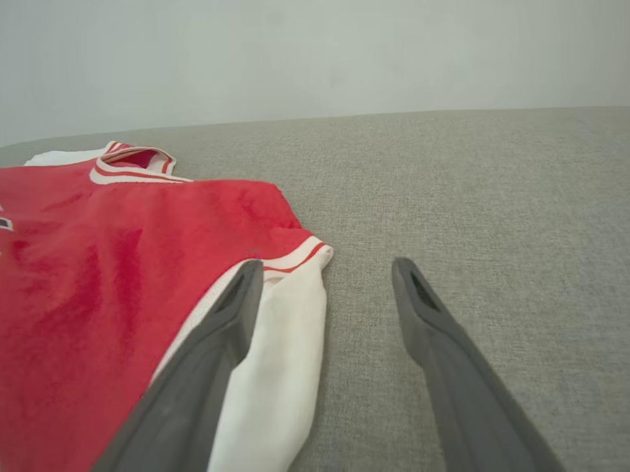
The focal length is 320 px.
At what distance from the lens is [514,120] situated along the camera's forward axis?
0.972ft

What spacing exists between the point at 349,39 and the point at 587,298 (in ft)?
1.464

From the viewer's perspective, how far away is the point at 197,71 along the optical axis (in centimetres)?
52.7

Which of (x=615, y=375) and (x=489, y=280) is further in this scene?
(x=489, y=280)

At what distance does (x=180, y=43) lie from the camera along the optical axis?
0.505 meters

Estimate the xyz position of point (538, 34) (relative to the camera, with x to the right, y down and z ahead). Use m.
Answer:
(0.295, -0.268, 0.395)

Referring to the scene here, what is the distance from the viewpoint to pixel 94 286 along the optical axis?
0.458 ft

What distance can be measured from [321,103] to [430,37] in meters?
0.183

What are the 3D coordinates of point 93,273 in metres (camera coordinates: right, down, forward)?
(-0.094, 0.016, 0.142)

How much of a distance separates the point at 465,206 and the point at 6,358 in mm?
225

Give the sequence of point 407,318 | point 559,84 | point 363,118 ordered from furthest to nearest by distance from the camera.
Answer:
1. point 559,84
2. point 363,118
3. point 407,318

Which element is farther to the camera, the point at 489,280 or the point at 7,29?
the point at 7,29

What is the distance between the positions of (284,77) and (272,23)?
2.91 inches

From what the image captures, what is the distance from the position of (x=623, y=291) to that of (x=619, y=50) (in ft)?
1.475

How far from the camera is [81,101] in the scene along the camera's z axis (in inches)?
23.94

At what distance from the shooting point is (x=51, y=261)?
0.142 metres

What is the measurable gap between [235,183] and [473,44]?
0.416 metres

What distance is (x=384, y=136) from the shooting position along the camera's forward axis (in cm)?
29.5

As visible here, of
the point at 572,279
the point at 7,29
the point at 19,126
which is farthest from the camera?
the point at 19,126

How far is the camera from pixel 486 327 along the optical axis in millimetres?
137

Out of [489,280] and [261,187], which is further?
[261,187]

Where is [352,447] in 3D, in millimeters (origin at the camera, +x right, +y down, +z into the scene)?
(13, 77, 115)

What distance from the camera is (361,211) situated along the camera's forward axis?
0.205 meters
